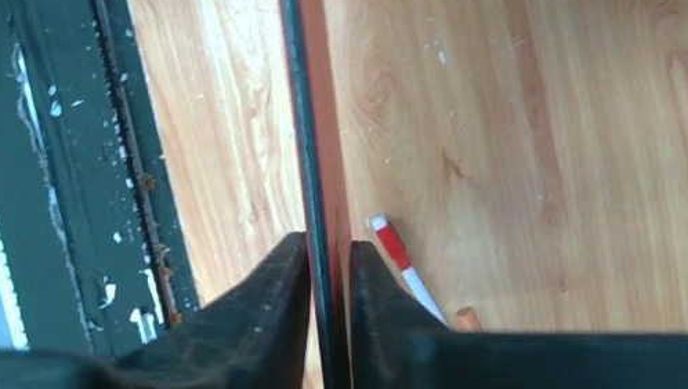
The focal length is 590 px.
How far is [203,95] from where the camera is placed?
42.8 centimetres

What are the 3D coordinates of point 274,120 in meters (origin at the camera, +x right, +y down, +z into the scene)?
(-0.049, -0.053, 0.423)

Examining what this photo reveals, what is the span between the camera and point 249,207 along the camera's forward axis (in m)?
0.435

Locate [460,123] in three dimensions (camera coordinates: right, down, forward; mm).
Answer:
(80, -49, 403)

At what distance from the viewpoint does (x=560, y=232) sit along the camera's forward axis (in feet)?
1.321

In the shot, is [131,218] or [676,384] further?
[131,218]

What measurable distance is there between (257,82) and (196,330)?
352mm

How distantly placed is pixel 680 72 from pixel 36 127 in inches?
17.99

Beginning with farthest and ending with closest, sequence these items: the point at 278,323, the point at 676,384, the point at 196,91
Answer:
the point at 196,91, the point at 278,323, the point at 676,384

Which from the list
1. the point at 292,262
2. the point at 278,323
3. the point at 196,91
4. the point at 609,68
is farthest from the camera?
the point at 196,91

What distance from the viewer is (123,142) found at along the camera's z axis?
0.445 meters

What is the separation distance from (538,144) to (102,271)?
1.099ft

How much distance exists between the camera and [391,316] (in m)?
0.091

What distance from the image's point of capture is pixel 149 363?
2.92 inches

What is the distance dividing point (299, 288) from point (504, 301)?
1.064 ft

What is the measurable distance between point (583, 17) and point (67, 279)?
16.58 inches

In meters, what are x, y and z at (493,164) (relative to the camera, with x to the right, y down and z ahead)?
(0.103, -0.020, 0.403)

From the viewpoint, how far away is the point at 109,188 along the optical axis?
1.474 feet

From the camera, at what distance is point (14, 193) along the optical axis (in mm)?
459

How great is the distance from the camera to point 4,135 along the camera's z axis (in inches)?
17.85

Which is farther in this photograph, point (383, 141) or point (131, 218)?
point (131, 218)

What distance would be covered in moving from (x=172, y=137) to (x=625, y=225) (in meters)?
0.324

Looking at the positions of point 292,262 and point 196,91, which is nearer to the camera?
point 292,262
